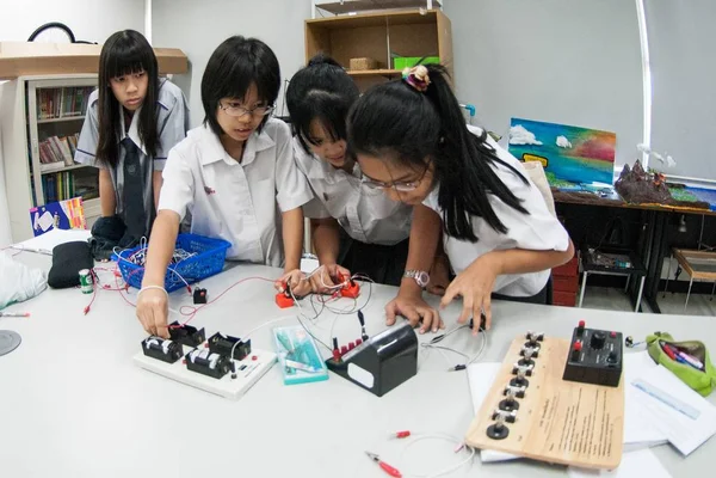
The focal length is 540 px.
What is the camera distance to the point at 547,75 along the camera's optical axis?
346 cm

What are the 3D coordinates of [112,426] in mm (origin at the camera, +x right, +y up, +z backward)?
(-436, -332, -961)

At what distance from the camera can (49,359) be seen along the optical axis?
120 cm

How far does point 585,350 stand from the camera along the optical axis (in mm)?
1046

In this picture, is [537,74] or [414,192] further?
[537,74]

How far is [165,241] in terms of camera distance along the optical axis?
144cm

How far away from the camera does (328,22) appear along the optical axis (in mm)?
3389

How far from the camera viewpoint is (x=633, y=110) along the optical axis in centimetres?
337

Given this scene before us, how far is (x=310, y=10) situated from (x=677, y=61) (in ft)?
7.81

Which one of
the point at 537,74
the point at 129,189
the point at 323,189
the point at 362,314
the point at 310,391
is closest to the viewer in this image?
the point at 310,391

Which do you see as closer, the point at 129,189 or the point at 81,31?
the point at 129,189

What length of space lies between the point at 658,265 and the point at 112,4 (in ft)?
13.4

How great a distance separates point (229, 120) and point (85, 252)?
2.28 feet

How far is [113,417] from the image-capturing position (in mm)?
984

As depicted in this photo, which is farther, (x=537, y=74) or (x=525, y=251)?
(x=537, y=74)

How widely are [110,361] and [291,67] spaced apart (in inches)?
125

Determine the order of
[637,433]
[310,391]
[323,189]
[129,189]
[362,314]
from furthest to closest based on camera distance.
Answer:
[129,189]
[323,189]
[362,314]
[310,391]
[637,433]

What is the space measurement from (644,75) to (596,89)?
0.94 ft

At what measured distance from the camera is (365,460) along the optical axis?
0.87 m

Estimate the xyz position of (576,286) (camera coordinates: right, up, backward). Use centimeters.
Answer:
(129, -28, -319)

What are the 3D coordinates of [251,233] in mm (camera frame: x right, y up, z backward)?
(-336, 17, -1703)

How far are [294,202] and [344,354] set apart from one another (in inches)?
26.7

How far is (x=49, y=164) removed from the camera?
339cm
